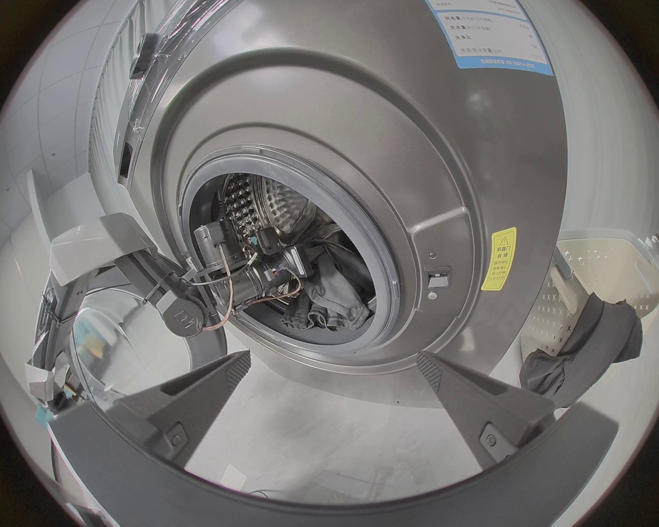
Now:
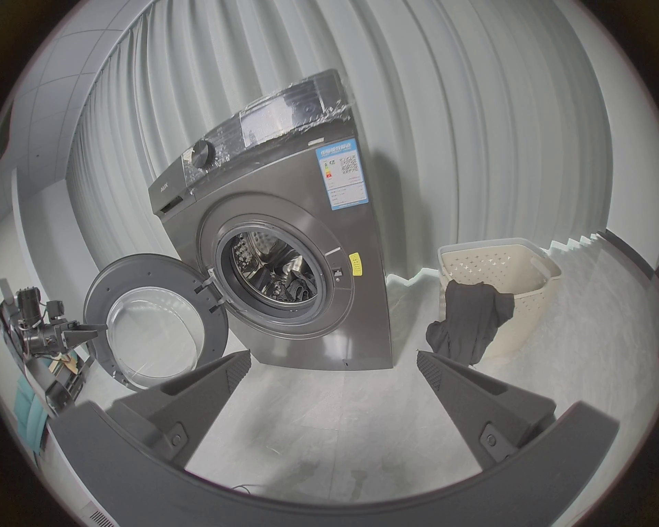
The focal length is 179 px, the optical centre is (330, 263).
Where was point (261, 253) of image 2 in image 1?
[279, 231]
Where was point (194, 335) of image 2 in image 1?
[176, 353]
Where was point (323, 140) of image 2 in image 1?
out of view
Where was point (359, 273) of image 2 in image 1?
[499, 284]
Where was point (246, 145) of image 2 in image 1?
out of view
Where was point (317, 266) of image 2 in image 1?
[386, 262]
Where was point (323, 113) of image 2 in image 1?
out of view
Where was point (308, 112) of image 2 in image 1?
out of view
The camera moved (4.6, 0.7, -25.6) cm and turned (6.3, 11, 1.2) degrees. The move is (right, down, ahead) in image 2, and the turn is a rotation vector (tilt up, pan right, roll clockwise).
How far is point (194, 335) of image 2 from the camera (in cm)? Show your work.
Same point in image 1: (176, 353)
Lens distortion: too large to triangulate
Estimated depth ≈ 44.8 cm
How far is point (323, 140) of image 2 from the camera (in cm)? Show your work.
Same point in image 1: out of view, so can't triangulate
Estimated depth ≈ 26.1 cm
